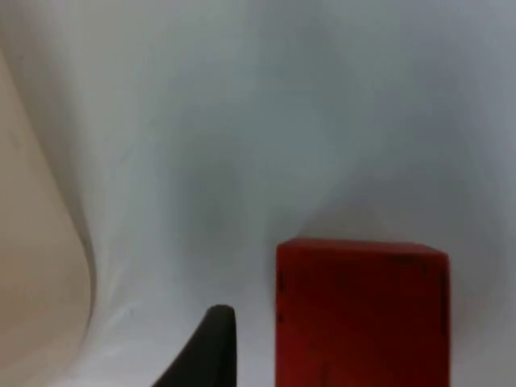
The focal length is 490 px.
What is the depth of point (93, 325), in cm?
20.6
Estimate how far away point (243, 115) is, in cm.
19.9
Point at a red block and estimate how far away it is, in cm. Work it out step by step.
Pixel: (361, 310)
Edge pixels: (276, 312), (450, 312)
Size in pixels = 450 − 276 = 174 px
Real size ≈ 4.9 cm
Distance = focal length × real size ÷ size in pixels = 490 × 4.9 ÷ 174 = 13.8 cm
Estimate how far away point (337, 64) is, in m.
0.19
